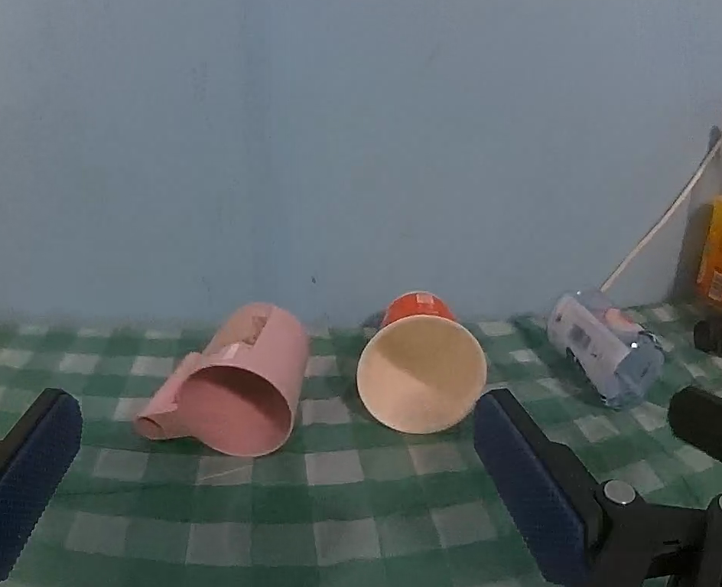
What is the depth value of the spot at pixel (499,8) (cm)?
35 cm
Between the spot at pixel (369,293) and the spot at pixel (46,304), what's the distance (cm)?
32 cm
Tell me how far into the scene the spot at pixel (102,550) sits, measured from the camera. (in cm)
19 cm
Distance of the spot at pixel (609,369) from the lens (cm)?
32 cm
Out of the spot at pixel (552,166) and the spot at pixel (487,10), which is closer in?
The spot at pixel (487,10)
please estimate depth for the spot at pixel (369,293)
(in cm)
44 cm
